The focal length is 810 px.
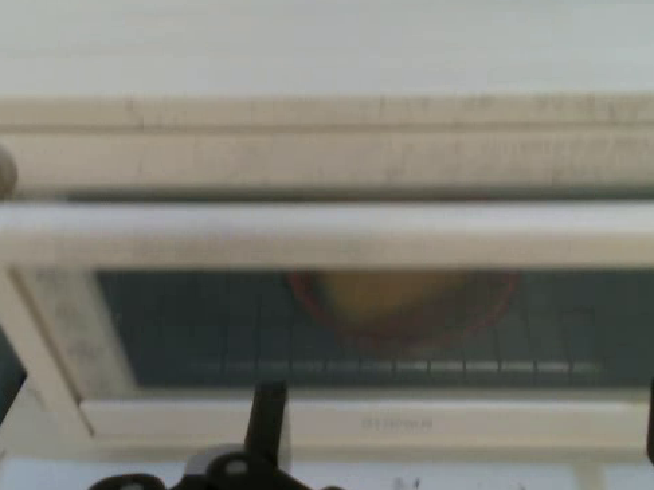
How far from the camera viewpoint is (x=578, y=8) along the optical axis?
0.342 m

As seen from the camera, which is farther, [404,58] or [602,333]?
[602,333]

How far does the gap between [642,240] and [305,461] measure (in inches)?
12.56

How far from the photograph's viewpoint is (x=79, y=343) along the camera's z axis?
1.476 ft

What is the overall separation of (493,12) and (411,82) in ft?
0.182

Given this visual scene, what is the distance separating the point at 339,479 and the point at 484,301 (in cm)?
17.6

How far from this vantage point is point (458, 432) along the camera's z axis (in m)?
0.507

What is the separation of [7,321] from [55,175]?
119 mm

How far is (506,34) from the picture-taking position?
333 mm

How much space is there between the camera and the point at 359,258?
308 millimetres

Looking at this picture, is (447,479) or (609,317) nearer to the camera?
(609,317)

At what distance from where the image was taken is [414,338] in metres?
0.480

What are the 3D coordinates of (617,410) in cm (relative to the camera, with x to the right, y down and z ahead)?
(17.1, 9.8, 48.3)

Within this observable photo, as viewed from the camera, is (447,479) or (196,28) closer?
(196,28)

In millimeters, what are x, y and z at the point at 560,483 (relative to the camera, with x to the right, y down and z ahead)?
(154, 158, 539)

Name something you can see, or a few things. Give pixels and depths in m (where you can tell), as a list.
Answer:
- handle [356,236]: 0.303 m
- reddish dish [403,306]

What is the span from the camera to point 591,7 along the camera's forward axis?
342 millimetres

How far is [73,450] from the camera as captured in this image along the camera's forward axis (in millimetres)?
559
